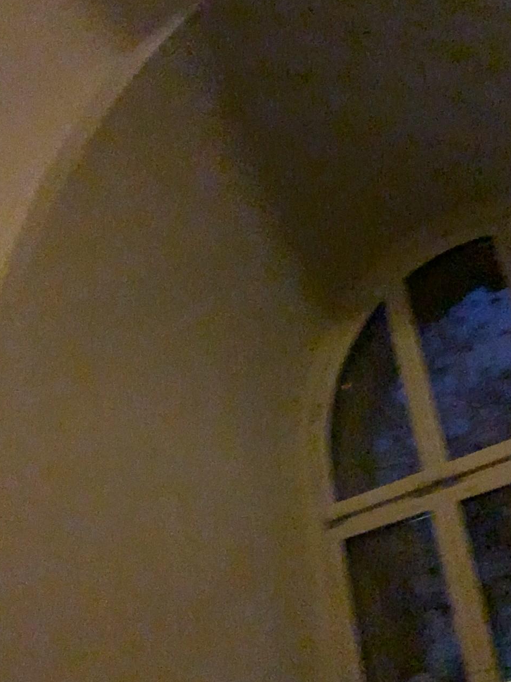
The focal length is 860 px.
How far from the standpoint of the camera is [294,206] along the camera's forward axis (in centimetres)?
354

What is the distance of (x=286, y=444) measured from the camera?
379cm

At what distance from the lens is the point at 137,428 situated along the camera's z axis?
328 cm

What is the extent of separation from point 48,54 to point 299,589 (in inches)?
87.8

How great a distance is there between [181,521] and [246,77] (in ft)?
5.42

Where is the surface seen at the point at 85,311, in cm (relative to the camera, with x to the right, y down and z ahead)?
(-63, -11, 323)

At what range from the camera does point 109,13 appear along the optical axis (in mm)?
3010

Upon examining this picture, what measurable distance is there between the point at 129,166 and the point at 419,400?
143 centimetres

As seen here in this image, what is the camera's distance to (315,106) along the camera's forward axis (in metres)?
3.20

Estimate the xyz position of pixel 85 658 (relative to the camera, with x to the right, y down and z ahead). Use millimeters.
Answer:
(-532, 993, 2726)

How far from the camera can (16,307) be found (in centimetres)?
305

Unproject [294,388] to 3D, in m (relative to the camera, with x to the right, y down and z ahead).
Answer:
(0.18, 0.21, 3.87)

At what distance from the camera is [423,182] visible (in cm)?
353

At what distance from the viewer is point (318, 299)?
384 centimetres

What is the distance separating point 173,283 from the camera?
136 inches

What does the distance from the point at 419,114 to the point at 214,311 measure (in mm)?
1144

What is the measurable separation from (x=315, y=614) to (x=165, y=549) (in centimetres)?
68
